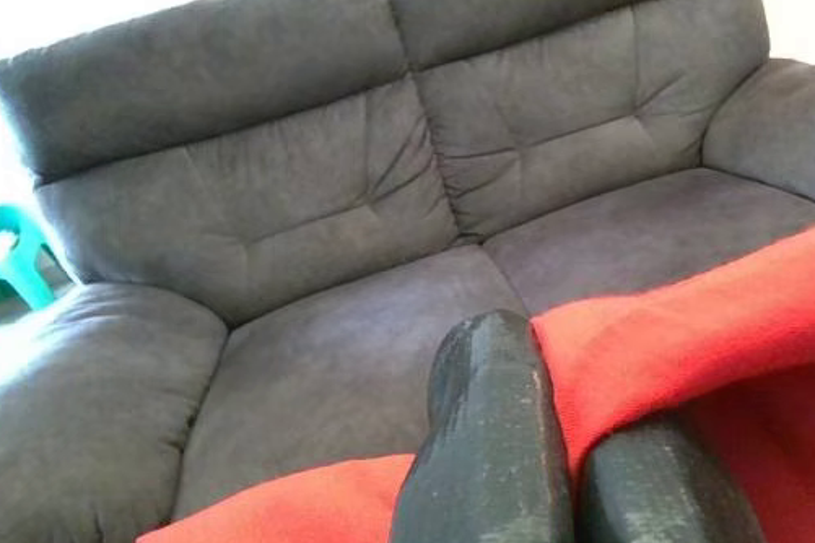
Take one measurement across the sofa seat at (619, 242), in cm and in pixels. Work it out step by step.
Actual size ≈ 42.0 cm
Edges: (507, 277), (786, 192)
Size in the image = sqrt((786 - 507)^2 + (277 - 192)^2) = 292 px
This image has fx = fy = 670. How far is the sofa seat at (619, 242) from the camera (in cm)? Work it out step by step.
Distance from the camera = focal length * actual size / size in the image = 670 * 42.0 / 292 = 96.4 cm
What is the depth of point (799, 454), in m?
0.082
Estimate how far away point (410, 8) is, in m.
1.063
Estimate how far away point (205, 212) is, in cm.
104.1
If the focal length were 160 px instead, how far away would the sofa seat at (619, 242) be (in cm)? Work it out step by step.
Distance from the camera = focal length * actual size / size in the image = 160 * 42.0 / 292 = 23.0 cm
